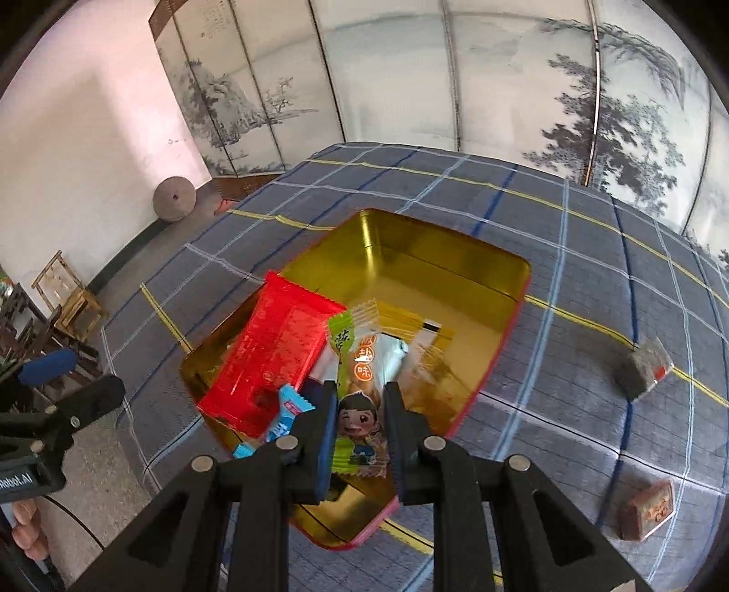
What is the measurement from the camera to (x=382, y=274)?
275 millimetres

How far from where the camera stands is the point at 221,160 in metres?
1.613

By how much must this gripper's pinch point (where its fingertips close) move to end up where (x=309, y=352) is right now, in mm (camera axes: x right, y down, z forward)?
(-34, -12, 52)

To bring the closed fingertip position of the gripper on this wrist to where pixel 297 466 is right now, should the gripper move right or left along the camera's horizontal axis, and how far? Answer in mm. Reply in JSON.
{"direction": "left", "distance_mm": 19}

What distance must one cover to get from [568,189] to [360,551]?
0.558m

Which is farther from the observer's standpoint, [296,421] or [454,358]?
[454,358]

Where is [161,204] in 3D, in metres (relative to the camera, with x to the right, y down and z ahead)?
(-1.912, -1.079, 2.064)

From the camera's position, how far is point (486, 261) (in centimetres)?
21.8

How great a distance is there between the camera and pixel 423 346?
18.7cm

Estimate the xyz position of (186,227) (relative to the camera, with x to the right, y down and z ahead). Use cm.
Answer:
(-157.8, -80.3, 211.4)

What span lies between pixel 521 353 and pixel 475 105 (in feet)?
3.080

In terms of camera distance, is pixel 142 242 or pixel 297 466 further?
pixel 142 242

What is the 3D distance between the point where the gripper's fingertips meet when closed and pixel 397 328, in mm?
83

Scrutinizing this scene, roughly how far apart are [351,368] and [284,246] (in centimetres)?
27.0

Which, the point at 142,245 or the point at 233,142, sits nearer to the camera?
the point at 233,142

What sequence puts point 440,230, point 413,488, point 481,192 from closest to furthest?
point 413,488 < point 440,230 < point 481,192

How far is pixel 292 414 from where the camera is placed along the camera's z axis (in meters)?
0.148

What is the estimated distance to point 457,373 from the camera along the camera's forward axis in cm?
19.5

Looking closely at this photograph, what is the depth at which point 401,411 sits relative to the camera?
96 millimetres

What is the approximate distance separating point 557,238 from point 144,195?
310.9 cm

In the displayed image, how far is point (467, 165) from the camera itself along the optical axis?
42.9 centimetres

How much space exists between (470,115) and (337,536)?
43.59 inches

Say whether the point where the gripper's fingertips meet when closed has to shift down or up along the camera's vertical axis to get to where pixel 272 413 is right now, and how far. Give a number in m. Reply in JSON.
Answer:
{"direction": "down", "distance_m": 0.025}

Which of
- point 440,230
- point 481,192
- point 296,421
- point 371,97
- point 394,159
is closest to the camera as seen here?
point 296,421

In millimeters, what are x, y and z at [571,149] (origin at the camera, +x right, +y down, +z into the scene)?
(678, -531, 578)

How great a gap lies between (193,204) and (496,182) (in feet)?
9.377

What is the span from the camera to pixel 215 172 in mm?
1761
